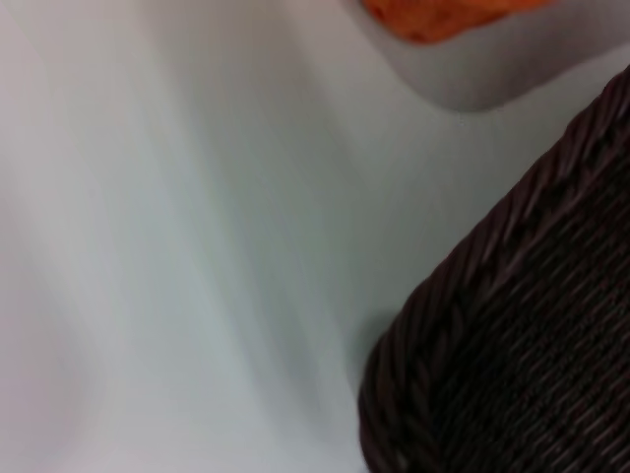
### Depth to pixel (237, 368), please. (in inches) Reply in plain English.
Measured from the camera, pixel (237, 368) is 9.8 inches away.

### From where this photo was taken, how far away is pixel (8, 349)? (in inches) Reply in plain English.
From the viewpoint of this photo, pixel (8, 349) is 9.0 inches away.

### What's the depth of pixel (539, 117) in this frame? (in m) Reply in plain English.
The camera sees pixel (539, 117) at a depth of 0.310 metres.

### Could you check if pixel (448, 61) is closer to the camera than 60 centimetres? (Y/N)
Y.

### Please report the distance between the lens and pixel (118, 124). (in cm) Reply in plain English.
From the viewpoint of this photo, pixel (118, 124) is 25.2 centimetres away.

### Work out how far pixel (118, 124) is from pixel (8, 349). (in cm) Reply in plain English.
The 3D distance between pixel (118, 124) and pixel (8, 349) comes to 9.9 centimetres.

